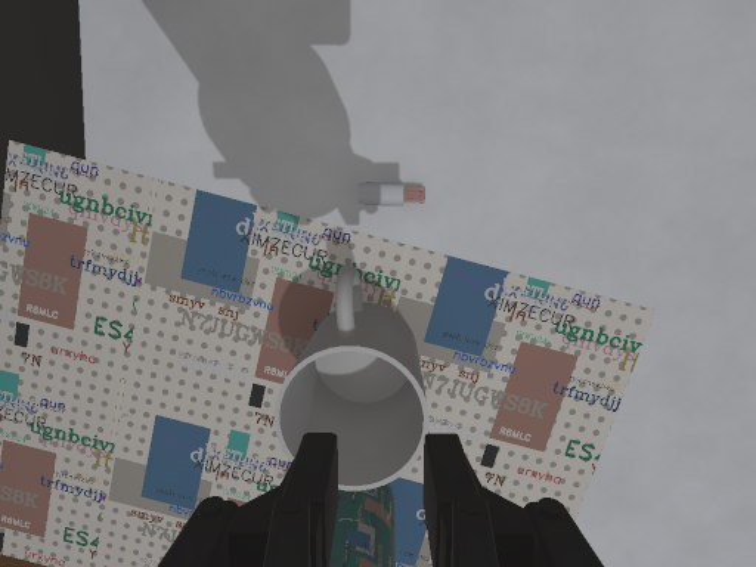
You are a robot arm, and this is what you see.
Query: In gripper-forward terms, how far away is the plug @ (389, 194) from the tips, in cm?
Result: 20.6
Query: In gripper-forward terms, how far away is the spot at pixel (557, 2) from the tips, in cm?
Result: 21.6
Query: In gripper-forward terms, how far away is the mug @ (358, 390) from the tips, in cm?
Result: 21.8
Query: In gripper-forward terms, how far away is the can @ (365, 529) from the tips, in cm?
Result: 15.4
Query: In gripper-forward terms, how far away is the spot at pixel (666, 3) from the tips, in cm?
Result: 21.4
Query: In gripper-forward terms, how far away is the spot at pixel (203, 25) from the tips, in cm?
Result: 22.3
